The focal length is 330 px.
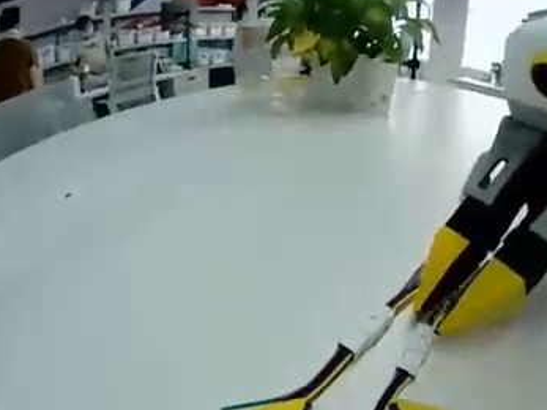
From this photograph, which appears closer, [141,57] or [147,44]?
[141,57]

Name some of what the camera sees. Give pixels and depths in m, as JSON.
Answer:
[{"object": "potted plant", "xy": [334, 32], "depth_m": 0.585}, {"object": "white table", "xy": [137, 267], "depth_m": 0.224}]

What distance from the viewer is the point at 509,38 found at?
0.392ft

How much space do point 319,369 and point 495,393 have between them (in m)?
0.09

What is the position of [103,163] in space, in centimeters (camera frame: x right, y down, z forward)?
(-26.9, -7.1, 47.0)

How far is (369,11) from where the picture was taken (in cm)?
56.7

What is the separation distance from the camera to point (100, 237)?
0.27 m

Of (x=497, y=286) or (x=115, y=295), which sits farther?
(x=115, y=295)

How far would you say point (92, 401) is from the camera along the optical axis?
12.7 cm

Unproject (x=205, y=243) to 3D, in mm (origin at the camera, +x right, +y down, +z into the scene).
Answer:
(-51, 27, 245)

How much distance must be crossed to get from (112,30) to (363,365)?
5793 millimetres

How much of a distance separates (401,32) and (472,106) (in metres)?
0.52

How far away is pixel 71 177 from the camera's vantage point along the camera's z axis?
0.43 m

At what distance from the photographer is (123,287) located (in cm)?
20.5

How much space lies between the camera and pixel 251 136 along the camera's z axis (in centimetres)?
51.2

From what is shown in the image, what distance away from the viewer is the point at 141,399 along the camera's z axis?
130 mm

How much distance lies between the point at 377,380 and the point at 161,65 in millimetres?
4649

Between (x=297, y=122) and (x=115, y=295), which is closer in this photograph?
(x=115, y=295)
